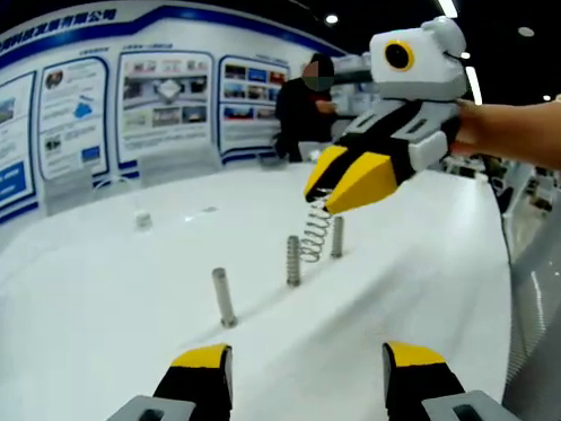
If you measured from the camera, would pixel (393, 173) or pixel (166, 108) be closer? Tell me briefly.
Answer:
That would be pixel (393, 173).
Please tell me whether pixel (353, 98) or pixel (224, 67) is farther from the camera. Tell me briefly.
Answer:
Pixel (353, 98) is farther.
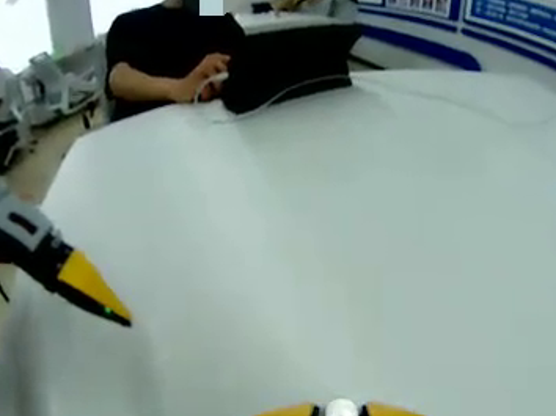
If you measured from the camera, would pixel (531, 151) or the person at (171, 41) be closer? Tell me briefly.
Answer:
That would be pixel (531, 151).
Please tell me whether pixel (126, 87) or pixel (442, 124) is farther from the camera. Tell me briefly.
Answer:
Pixel (126, 87) is farther.
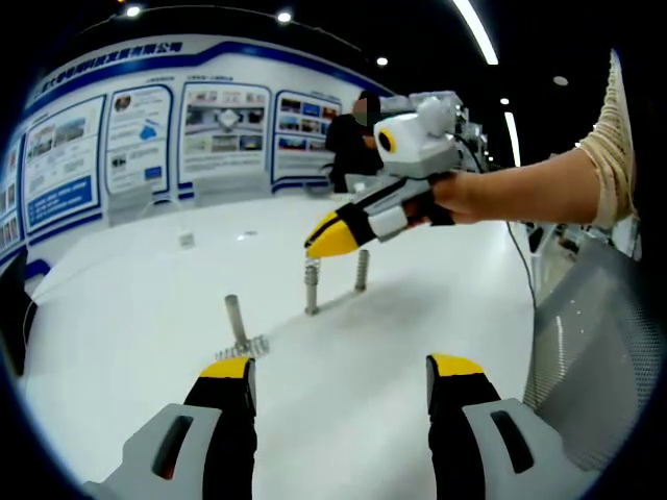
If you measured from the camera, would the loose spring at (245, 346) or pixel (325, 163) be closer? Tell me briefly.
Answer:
That would be the loose spring at (245, 346).
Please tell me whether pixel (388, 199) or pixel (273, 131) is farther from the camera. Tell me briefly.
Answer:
Pixel (273, 131) is farther.
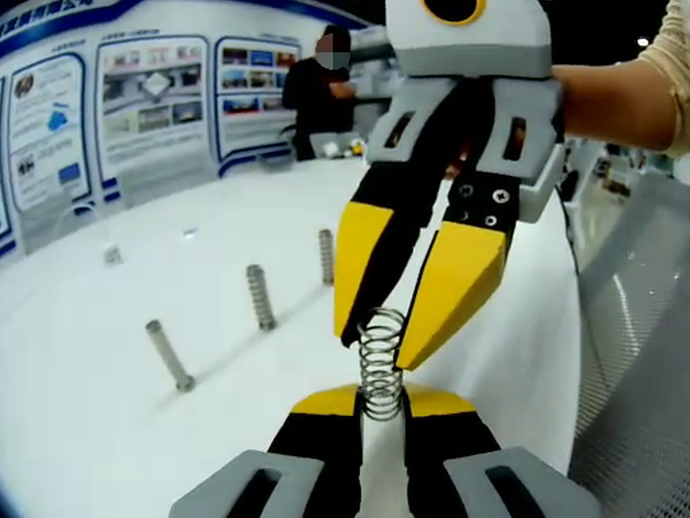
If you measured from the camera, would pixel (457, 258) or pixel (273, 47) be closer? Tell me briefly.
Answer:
That would be pixel (457, 258).
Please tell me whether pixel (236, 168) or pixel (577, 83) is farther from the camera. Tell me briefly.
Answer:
Pixel (236, 168) is farther.
